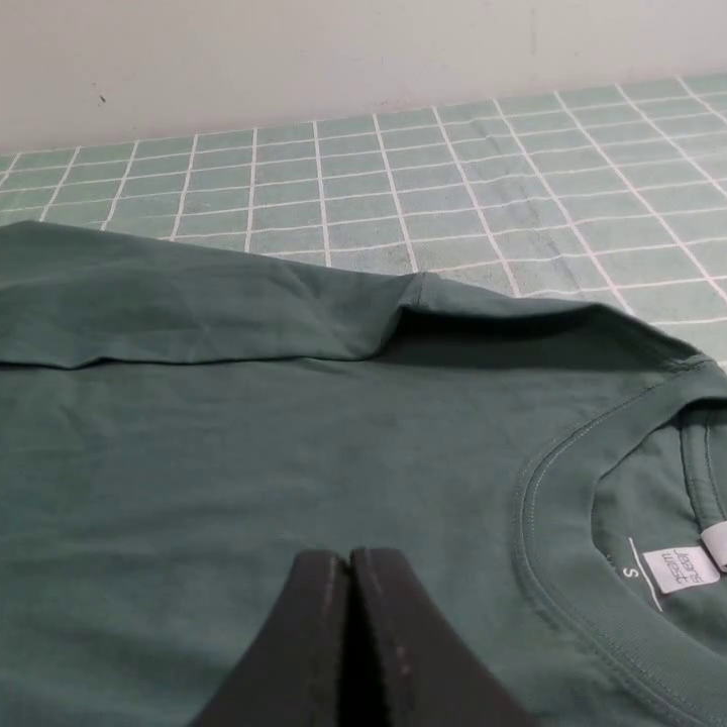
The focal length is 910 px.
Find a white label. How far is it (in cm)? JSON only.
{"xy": [684, 568], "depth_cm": 31.2}
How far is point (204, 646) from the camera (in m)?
0.303
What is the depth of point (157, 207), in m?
0.636
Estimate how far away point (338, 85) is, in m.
0.750
